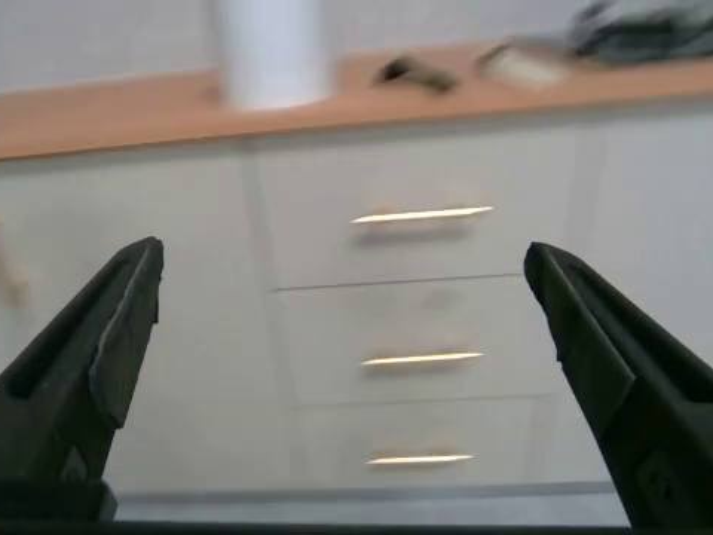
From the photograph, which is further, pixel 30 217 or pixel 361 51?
pixel 361 51

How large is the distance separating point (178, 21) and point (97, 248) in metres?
0.627

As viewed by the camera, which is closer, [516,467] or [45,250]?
[45,250]

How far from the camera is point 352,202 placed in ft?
1.997

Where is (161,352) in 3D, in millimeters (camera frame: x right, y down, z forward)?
(-294, 129, 713)

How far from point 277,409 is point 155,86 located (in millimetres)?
625

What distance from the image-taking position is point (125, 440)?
80.1 centimetres

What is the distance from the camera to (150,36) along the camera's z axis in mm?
1006

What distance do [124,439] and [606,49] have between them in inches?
39.84

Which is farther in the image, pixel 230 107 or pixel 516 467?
pixel 516 467

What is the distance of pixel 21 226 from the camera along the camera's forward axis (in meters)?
0.590

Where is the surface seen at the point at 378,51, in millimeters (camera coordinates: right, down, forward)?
(44, -464, 1055)

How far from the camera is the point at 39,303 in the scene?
652mm

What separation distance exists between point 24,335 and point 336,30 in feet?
2.687

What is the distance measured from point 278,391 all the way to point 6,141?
1.634ft

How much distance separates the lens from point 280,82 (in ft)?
1.774

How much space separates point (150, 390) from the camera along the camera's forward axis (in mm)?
748

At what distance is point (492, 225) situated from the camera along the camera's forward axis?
2.092ft

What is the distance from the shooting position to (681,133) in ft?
1.971

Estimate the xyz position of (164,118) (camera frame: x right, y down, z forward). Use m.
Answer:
(-0.233, -0.181, 0.573)

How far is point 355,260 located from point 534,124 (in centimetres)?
26.5
